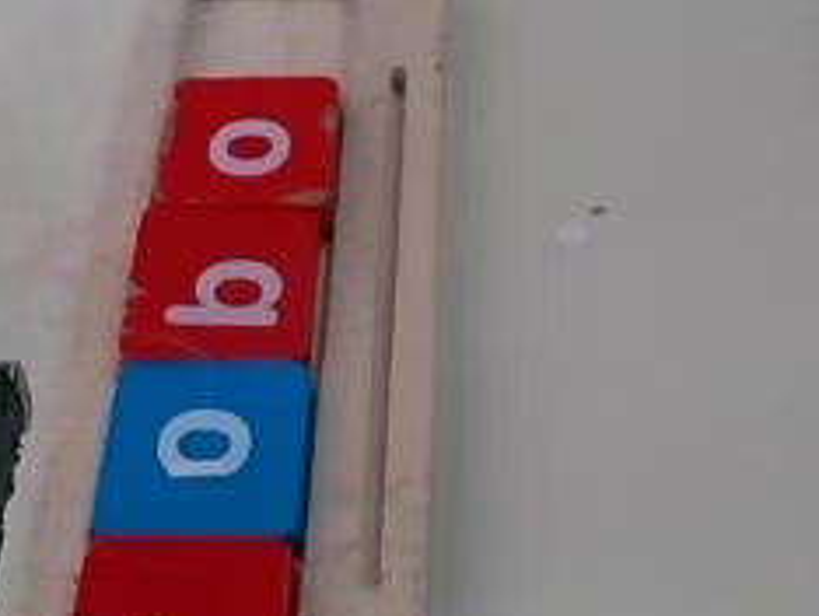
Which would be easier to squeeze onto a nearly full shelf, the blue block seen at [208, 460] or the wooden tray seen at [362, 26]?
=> the blue block
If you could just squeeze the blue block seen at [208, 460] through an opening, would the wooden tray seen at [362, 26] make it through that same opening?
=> no
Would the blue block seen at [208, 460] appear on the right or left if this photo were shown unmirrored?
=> left
